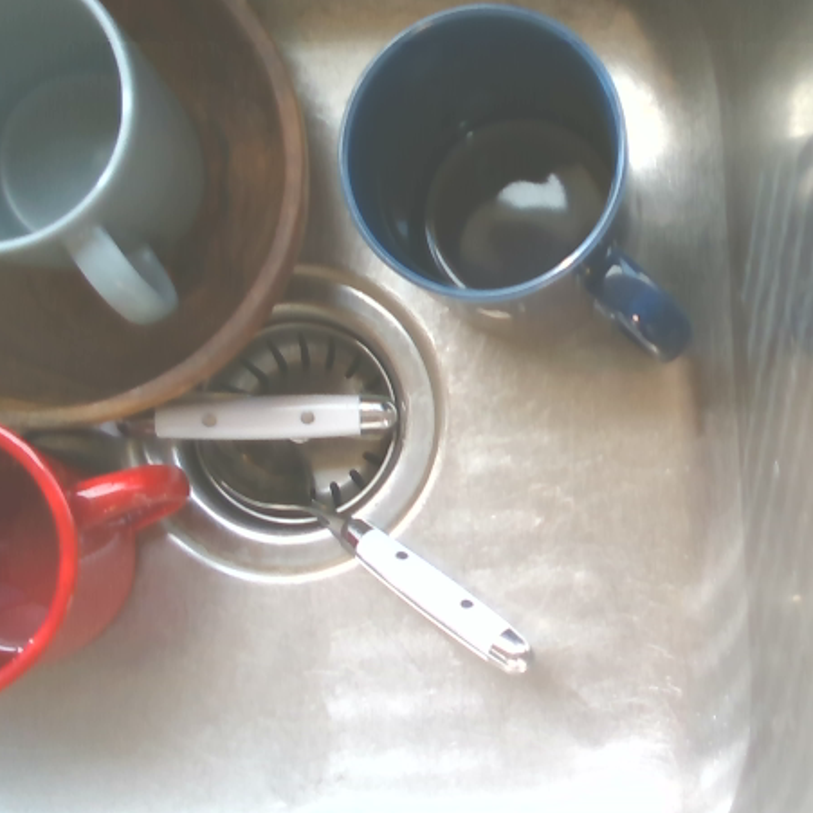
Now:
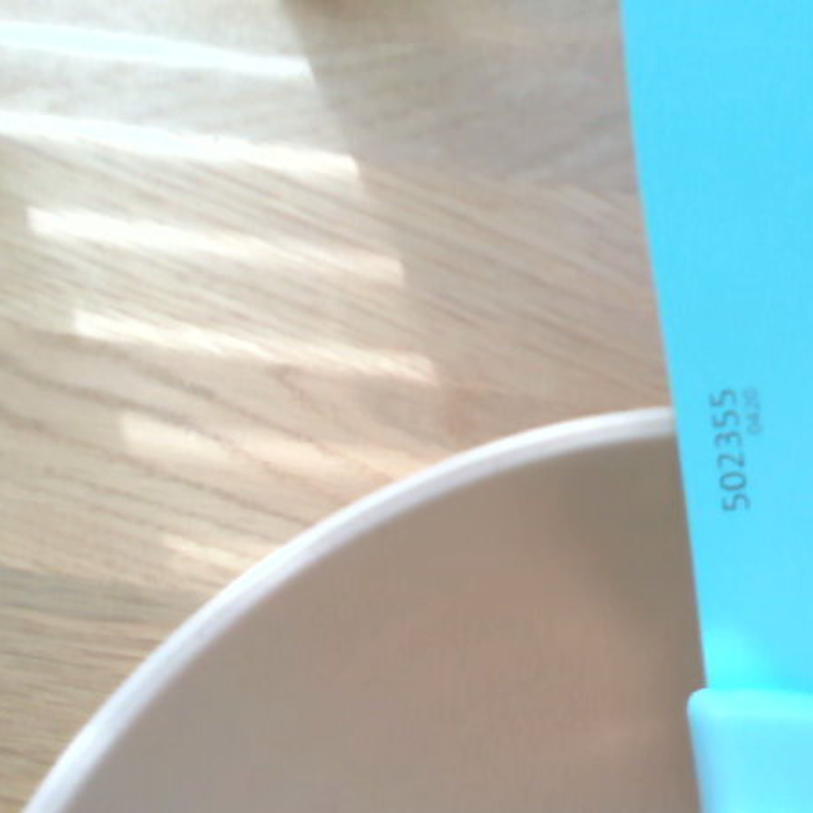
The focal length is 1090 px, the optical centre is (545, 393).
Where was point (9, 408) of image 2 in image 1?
out of view
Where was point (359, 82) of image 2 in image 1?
out of view
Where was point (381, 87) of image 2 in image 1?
out of view
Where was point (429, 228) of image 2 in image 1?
out of view
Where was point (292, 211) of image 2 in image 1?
out of view
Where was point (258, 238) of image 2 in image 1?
out of view
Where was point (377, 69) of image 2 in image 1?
out of view
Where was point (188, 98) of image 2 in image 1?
out of view
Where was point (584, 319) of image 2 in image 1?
out of view
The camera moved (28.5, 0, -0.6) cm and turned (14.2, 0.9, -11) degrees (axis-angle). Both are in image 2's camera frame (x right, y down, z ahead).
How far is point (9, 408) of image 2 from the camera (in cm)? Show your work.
In image 1: out of view, so can't triangulate
Estimated depth ≈ 22.8 cm
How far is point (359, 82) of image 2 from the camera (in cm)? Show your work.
In image 1: out of view, so can't triangulate
Estimated depth ≈ 25.2 cm
